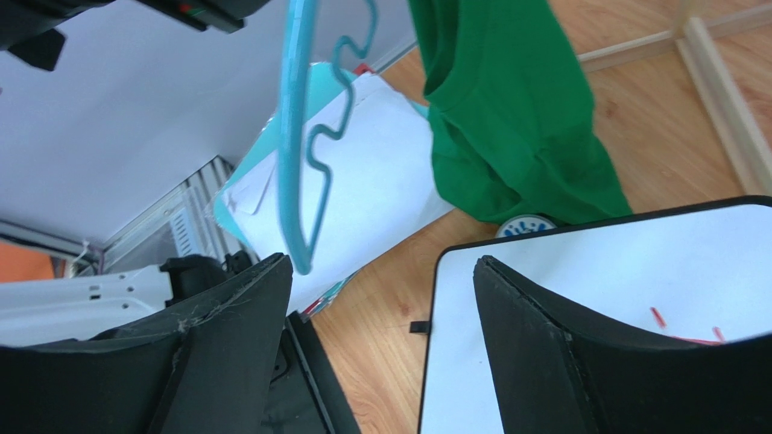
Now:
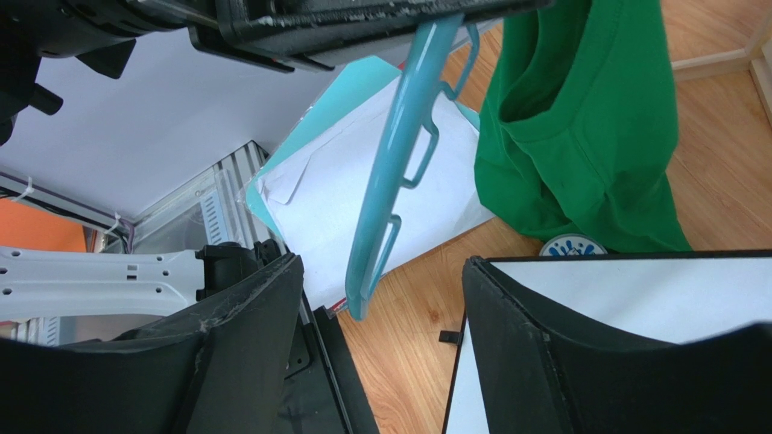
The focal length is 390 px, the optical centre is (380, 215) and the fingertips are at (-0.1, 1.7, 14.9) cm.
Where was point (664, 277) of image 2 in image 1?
[608, 243]
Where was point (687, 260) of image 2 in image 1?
[628, 223]
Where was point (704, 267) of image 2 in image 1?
[642, 228]
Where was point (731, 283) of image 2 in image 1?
[664, 239]
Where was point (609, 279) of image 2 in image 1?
[560, 252]
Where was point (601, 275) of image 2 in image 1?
[552, 249]
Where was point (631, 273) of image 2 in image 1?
[579, 243]
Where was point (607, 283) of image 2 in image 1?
[558, 256]
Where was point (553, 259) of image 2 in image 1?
[508, 239]
